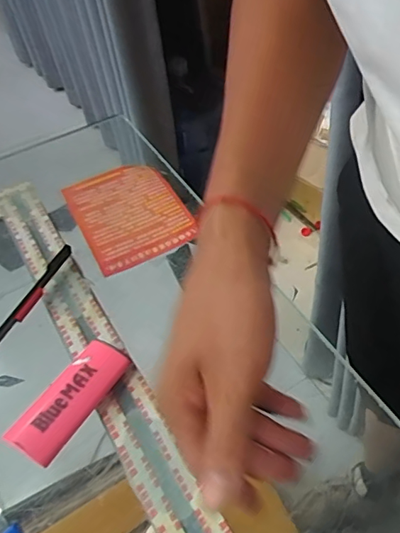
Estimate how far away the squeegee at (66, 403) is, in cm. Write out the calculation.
Endpoints: (112, 346), (23, 453)
Actual size ≈ 9.9 cm
Size in the image = √((112 − 23)² + (453 − 346)²) = 139 px
Focal length ≈ 500 px
Distance = focal length × actual size / size in the image = 500 × 9.9 / 139 = 35.6 cm
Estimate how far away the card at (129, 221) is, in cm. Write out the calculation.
Endpoints: (82, 235), (178, 195)
Actual size ≈ 10.3 cm
Size in the image = √((178 − 82)² + (235 − 195)²) = 104 px
Distance = focal length × actual size / size in the image = 500 × 10.3 / 104 = 49.5 cm
